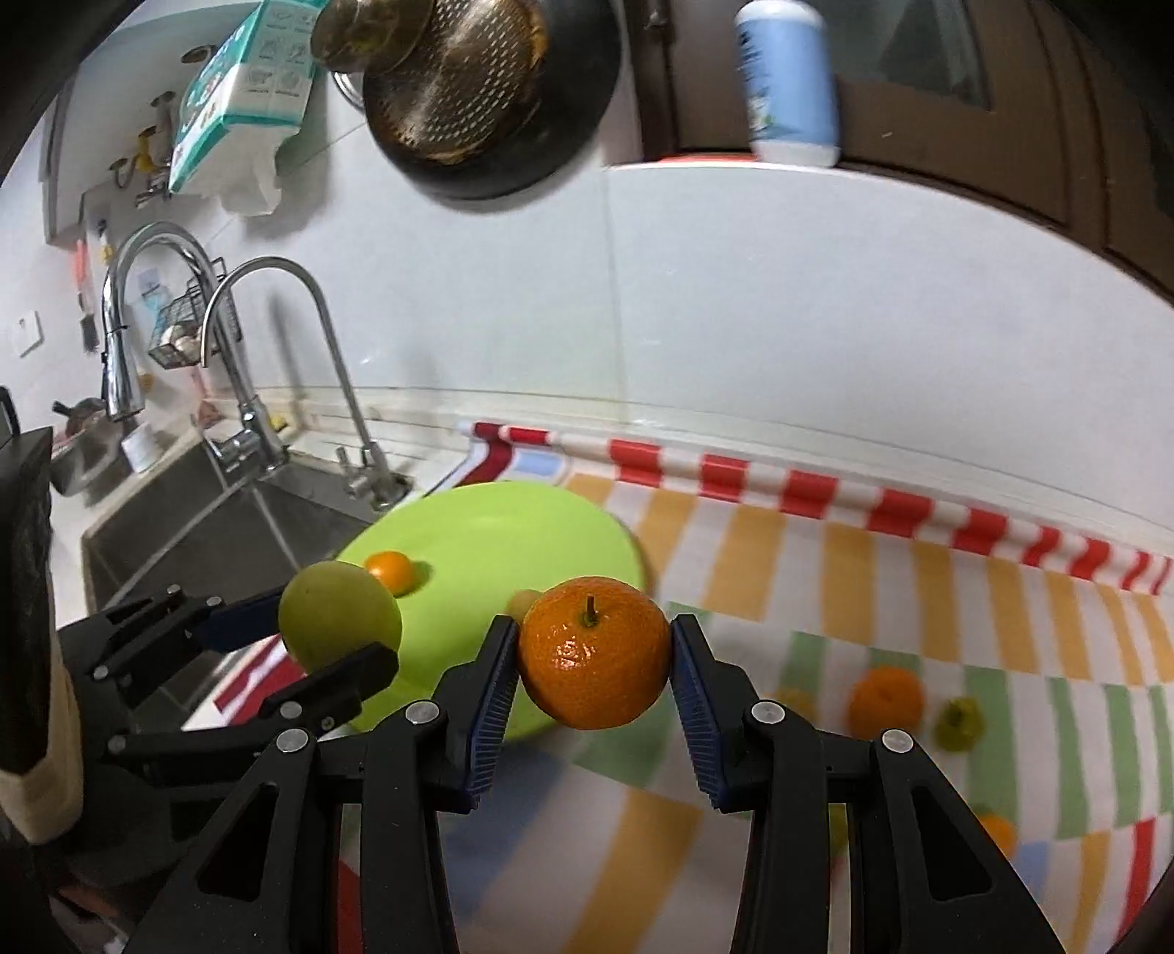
Would the big yellow fruit near (332,610) mostly fit inside a crop of the image's right half? Answer in JSON. -> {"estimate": "no"}
If an object at the centre and the big yellow fruit near (332,610) were listed from left to right, would the big yellow fruit near (332,610) be listed before or after the centre object? Answer in JSON. -> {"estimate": "before"}
